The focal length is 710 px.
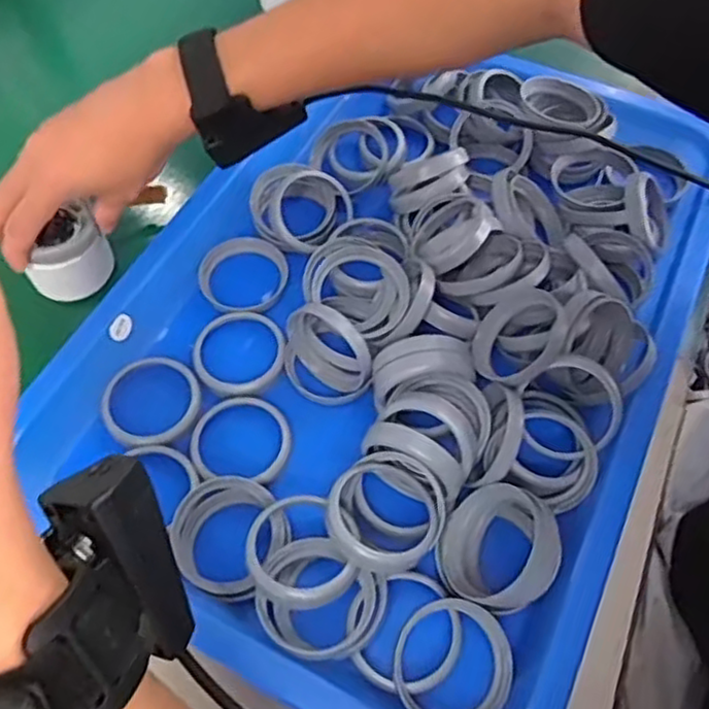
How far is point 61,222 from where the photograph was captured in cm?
47.4

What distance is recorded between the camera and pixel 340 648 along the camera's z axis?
354 millimetres

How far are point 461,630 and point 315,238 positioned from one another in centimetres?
26.2

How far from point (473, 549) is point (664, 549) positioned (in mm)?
218

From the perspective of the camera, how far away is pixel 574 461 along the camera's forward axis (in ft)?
1.302

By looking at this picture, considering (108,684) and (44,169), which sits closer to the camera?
(108,684)

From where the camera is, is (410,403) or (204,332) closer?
(410,403)

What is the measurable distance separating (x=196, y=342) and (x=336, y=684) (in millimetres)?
220

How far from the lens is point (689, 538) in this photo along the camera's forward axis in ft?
1.686

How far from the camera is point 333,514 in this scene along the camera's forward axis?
369 millimetres

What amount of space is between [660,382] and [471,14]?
23.0 cm

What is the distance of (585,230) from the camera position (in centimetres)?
47.6

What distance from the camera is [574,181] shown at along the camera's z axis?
20.93 inches

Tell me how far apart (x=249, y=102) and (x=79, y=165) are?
0.112 metres

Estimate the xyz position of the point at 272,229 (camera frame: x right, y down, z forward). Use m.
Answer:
(-0.057, -0.088, 0.494)

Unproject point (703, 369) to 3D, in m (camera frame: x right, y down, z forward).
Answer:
(0.502, 0.020, 1.020)

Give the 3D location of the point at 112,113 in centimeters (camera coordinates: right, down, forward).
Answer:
(-14.3, -14.2, 41.3)

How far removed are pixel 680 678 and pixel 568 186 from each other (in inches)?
13.50

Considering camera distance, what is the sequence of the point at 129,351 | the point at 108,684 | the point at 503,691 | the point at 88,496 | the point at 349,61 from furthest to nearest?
1. the point at 129,351
2. the point at 349,61
3. the point at 503,691
4. the point at 88,496
5. the point at 108,684

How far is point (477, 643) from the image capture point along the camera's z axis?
362 mm

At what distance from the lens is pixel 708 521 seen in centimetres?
51.3

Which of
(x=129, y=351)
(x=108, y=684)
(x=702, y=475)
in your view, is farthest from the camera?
(x=702, y=475)

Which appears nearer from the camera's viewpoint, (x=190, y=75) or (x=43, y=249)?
(x=190, y=75)
